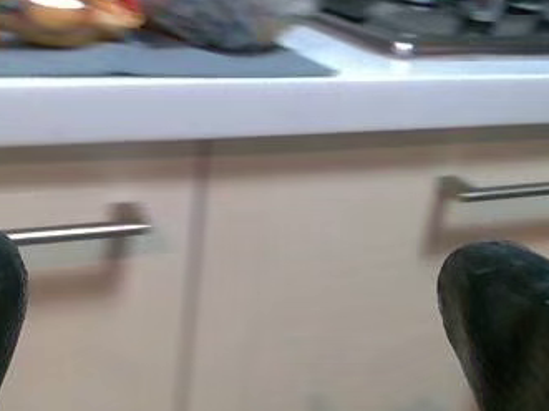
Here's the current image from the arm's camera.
Checking pixel (456,219) against pixel (58,96), the one with less depth is pixel (58,96).
The actual distance between pixel (174,164) and pixel (367,15) is close to 238 mm.
The nearer to the camera, of pixel (77,40) and pixel (355,408), is pixel (77,40).
Weighing pixel (174,164) against pixel (456,178) for camera distance, the nearer is pixel (174,164).
